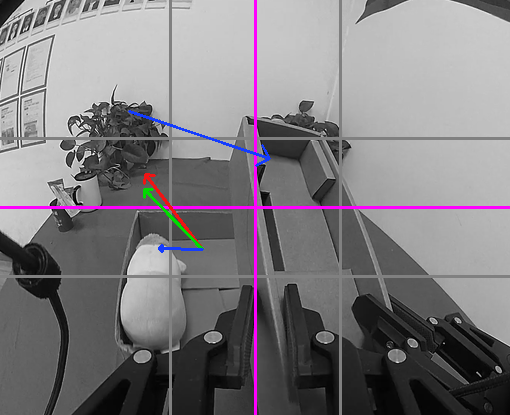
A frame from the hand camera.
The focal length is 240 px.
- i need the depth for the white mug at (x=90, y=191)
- 23.1 in
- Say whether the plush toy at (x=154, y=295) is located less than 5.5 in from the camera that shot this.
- no
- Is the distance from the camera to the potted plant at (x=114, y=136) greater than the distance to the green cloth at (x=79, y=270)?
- yes
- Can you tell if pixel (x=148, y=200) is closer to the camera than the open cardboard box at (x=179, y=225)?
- no
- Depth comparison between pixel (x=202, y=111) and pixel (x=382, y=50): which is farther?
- pixel (x=202, y=111)
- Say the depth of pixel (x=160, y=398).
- 2.1 in
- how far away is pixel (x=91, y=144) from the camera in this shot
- 30.0 in
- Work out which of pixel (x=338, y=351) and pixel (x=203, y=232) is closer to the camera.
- pixel (x=338, y=351)
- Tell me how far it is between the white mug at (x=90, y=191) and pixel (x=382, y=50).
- 49.4 in
